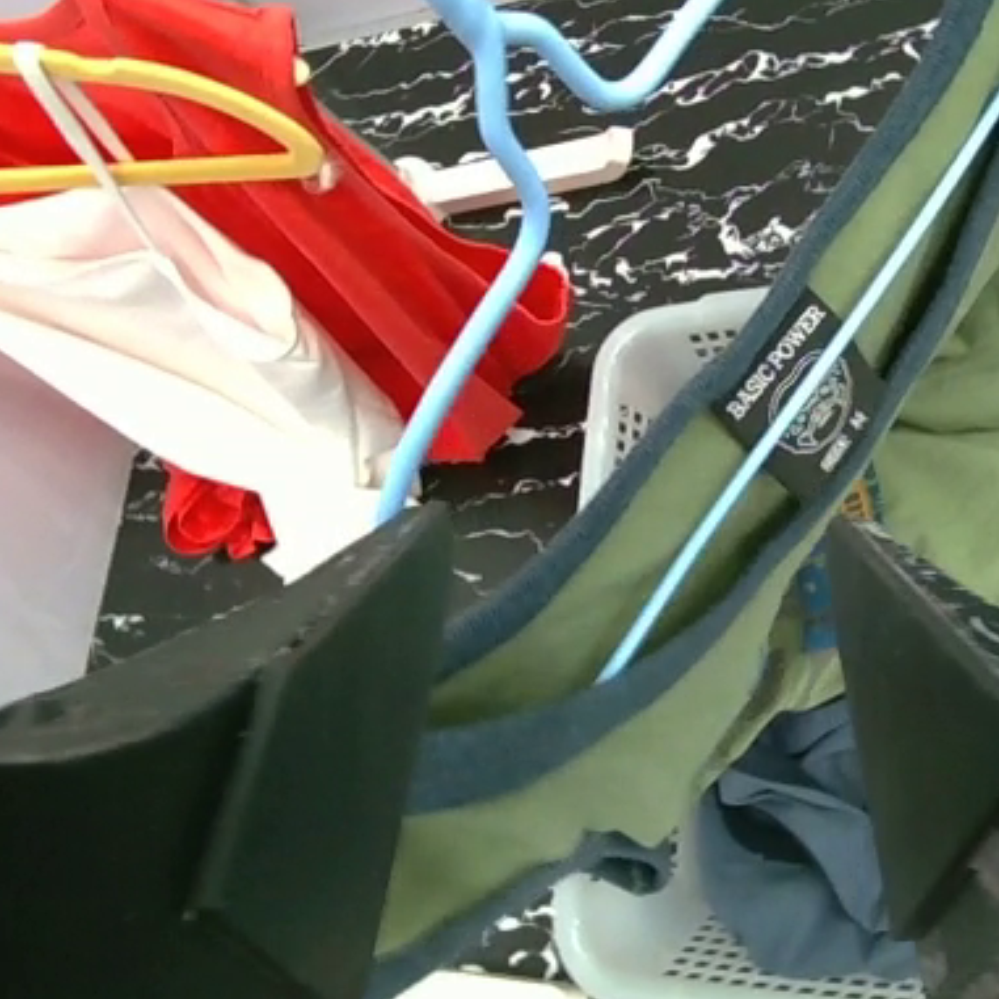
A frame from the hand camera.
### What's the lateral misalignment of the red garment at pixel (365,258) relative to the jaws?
About 124mm to the left, I think.

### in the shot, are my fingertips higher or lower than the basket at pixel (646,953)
In the shot, the fingertips appear higher than the basket at pixel (646,953).

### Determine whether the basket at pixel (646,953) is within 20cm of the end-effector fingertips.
nope

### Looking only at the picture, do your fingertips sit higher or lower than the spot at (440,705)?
In the picture, the fingertips appear higher than the spot at (440,705).

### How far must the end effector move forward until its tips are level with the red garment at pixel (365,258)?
It's 260mm.

